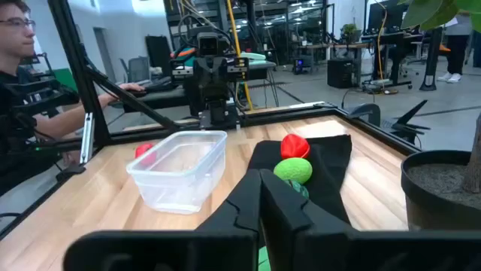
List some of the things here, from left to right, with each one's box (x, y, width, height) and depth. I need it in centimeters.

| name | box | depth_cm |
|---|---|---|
| clear plastic container | [126, 131, 101, 83] | 32.9 |
| gray office chair | [129, 56, 21, 26] | 368.2 |
| black cloth | [248, 136, 104, 88] | 49.2 |
| green textured ball | [274, 157, 39, 27] | 40.6 |
| red ball | [281, 134, 29, 26] | 48.2 |
| black computer tower | [328, 59, 26, 30] | 447.9 |
| green potted plant | [340, 23, 18, 21] | 435.4 |
| green potted plant | [400, 0, 81, 230] | 24.5 |
| black plant pot | [401, 151, 80, 79] | 23.4 |

